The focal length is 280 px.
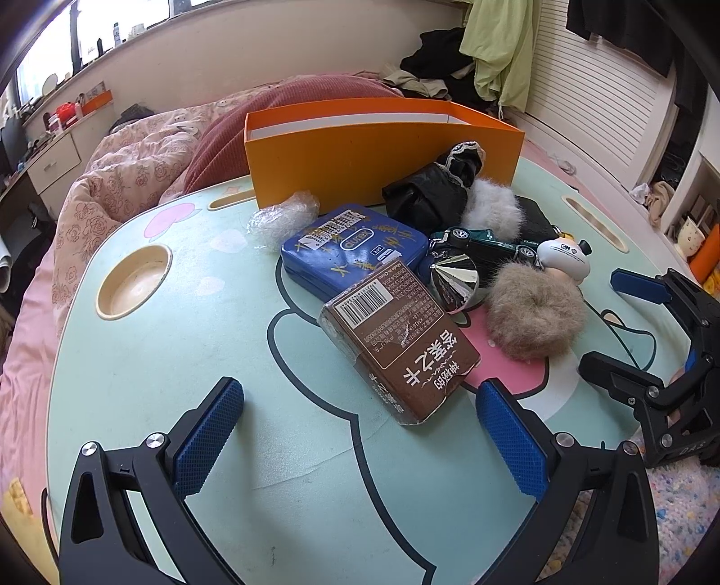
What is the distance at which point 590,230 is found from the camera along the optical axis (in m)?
0.204

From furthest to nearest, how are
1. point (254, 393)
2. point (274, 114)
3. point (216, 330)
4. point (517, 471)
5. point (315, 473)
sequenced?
point (274, 114) → point (216, 330) → point (254, 393) → point (315, 473) → point (517, 471)

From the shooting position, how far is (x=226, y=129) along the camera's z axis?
252 millimetres

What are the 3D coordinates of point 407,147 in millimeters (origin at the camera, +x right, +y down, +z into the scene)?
(34, -107, 169)

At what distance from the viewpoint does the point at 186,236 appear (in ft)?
0.629

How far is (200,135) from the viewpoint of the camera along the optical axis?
47.9cm

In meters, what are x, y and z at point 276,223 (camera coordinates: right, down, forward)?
(-0.047, -0.046, 0.152)

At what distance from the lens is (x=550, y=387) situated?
109 millimetres

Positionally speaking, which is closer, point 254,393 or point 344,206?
point 254,393

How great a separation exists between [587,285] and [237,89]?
147.6 centimetres

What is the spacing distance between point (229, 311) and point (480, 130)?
0.221 meters

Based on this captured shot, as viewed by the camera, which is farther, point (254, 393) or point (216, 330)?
point (216, 330)

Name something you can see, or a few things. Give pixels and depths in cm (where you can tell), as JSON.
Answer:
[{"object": "shiny silver cone", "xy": [455, 277], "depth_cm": 12.5}, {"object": "crumpled clear wrapper", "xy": [284, 216]}, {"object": "white fur scrunchie", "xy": [493, 209], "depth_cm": 14.6}, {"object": "dark green toy car", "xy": [486, 245], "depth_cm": 13.5}, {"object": "blue tin", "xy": [356, 250], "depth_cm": 14.0}, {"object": "brown carton", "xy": [401, 342], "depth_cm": 9.6}]

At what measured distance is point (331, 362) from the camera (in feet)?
0.403

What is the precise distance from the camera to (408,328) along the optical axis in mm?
99

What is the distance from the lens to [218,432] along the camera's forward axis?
3.30 inches

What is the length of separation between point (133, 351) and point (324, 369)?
120mm

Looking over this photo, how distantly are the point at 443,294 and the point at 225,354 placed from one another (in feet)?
0.365
